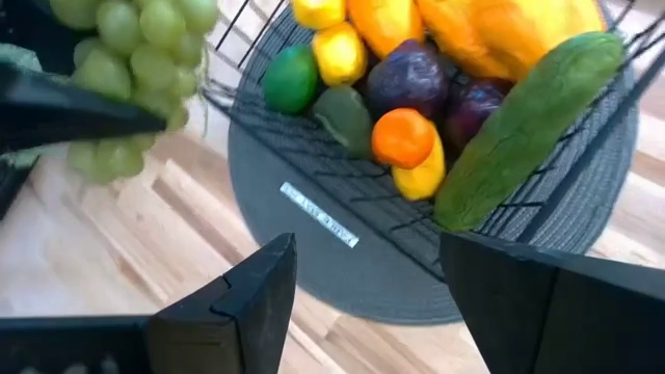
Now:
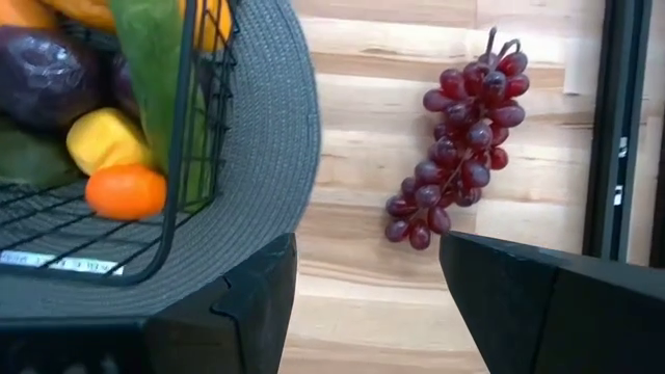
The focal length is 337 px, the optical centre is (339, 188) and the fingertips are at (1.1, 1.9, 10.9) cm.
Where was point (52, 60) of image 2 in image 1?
[427, 75]
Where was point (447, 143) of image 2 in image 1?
out of view
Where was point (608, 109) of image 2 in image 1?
out of view
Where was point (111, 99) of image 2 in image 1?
[441, 120]
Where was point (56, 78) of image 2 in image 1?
[421, 88]
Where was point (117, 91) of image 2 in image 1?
[452, 116]
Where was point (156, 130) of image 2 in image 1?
[481, 168]
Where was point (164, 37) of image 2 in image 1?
[574, 104]
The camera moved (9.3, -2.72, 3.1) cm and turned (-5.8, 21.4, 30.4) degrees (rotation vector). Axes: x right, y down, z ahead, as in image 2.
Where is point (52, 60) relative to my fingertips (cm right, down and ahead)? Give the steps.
Match in image 1: (427, 75)
Lens distortion: small
With the camera's turn undone = (427, 75) rotated by (5.8, -21.4, -30.4) degrees = (224, 39)
Disparity in x = 224 - 52 = 172 px
Pixels from centre = 224 - 339 = -115 px
Depth = (focal length · move right - pixels from centre · move ahead) / disparity = (337 · 9.3 - (-115) · 3.1) / 172 = (3134.1 - (-356.5)) / 172 = 3490.6 / 172 = 20.3 cm
Right of the camera ≈ -17.5 cm
Down from the camera ≈ -7.8 cm
From the fingertips = (right, down, depth) - fingertips = (-17.5, -7.8, 20.3) - (1.1, 1.9, 10.9) = (-18.6, -9.7, 9.4) cm
Between the fingers? no
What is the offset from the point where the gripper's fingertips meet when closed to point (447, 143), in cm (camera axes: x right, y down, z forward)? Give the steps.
Match in image 1: out of view, so can't triangulate
Depth ≈ 23.5 cm
Right of the camera = (x - centre x) · depth / focal length = (447 - 339) · 23.5 / 337 = 7.5 cm
Down from the camera = (y - centre y) · depth / focal length = (143 - 188) · 23.5 / 337 = -3.1 cm
From the fingertips = (right, down, depth) - fingertips = (7.5, -3.1, 23.5) - (1.1, 1.9, 10.9) = (6.4, -5.0, 12.6) cm
Between the fingers? no
